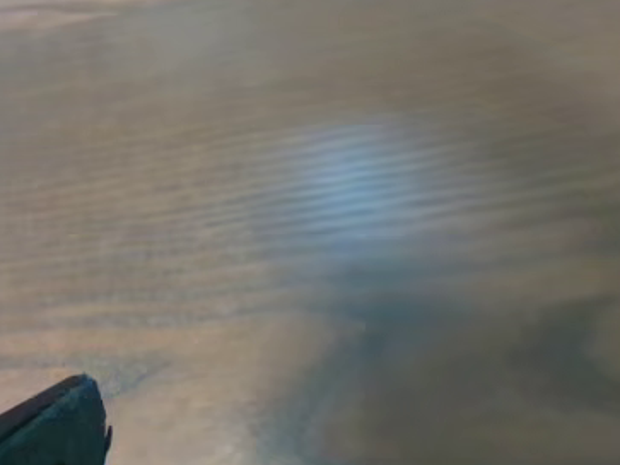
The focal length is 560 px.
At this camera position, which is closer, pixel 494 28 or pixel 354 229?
pixel 354 229

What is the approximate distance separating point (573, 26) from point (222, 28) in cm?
16.4

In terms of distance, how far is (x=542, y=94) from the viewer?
0.734 ft

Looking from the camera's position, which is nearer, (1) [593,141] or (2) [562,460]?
(2) [562,460]

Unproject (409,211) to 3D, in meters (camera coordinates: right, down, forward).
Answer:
(0.039, -0.008, 0.212)

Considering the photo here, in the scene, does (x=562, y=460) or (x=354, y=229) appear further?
(x=354, y=229)

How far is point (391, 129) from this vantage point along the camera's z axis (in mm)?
229

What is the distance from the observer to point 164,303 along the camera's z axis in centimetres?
21.2

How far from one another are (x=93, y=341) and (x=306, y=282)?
80mm

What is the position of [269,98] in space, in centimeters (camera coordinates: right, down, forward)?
(-1.8, -5.9, 24.6)

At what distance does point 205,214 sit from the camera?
0.226 meters

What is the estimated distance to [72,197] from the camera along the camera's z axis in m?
0.240

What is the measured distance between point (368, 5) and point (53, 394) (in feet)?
0.743

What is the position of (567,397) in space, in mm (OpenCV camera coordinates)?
(84, 54, 174)

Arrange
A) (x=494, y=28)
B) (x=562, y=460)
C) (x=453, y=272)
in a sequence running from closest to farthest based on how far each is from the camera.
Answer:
1. (x=562, y=460)
2. (x=453, y=272)
3. (x=494, y=28)

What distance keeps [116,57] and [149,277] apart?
0.118 m

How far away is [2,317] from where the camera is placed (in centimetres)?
22.1

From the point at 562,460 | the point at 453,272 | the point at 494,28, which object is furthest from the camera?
the point at 494,28

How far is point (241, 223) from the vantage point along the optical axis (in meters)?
0.222

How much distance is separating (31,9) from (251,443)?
24.8 centimetres

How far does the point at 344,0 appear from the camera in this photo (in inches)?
10.41

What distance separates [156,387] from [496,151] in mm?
155

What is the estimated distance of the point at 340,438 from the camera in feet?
0.598
